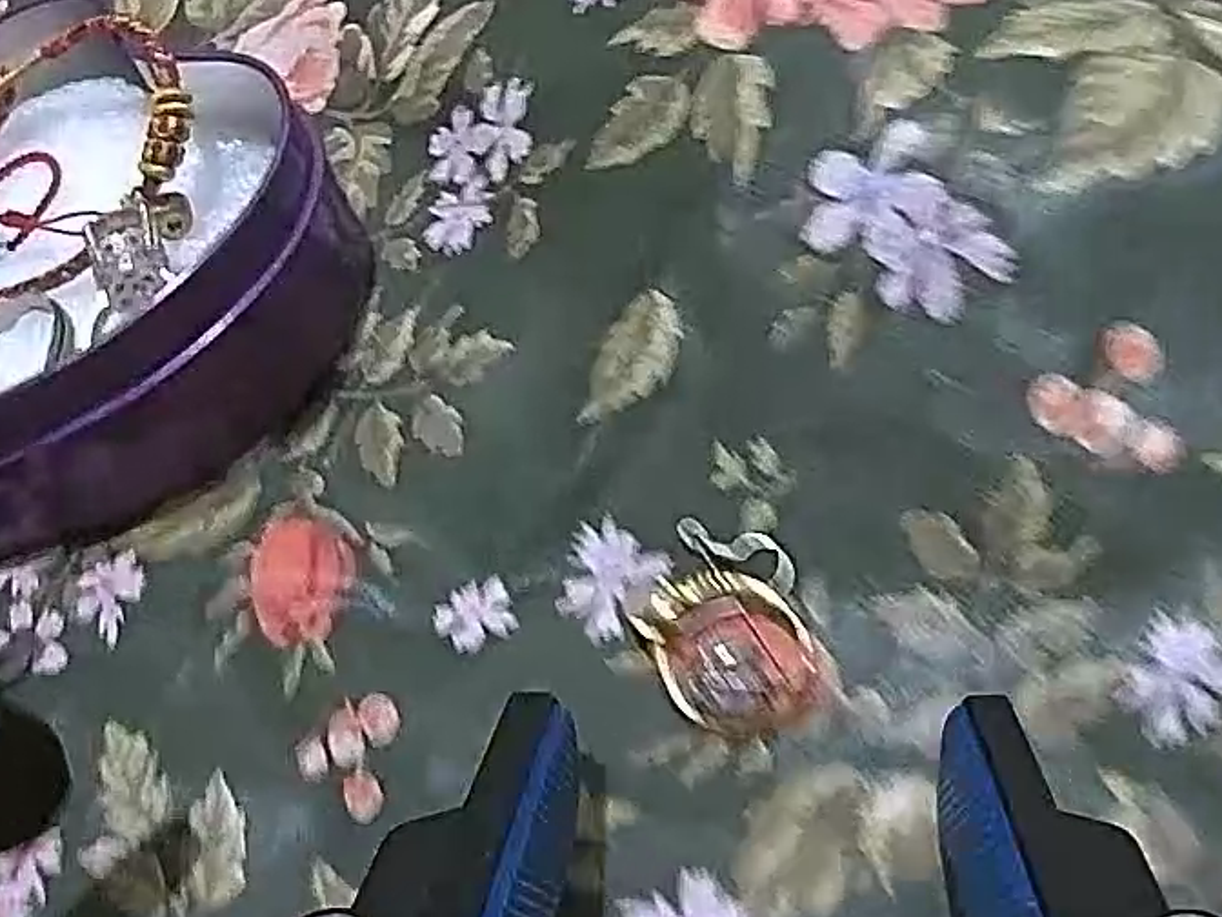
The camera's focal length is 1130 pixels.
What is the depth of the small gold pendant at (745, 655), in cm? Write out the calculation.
True size ~ 2.4 cm
Edges: (693, 567), (788, 728)
Size in the image = sqrt((788 - 693)**2 + (728 - 567)**2) = 187 px
Depth = focal length * true size / size in the image = 1130 * 2.4 / 187 = 14.5 cm
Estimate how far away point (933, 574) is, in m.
0.139
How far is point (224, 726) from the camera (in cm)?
13.6
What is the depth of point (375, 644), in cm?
14.1
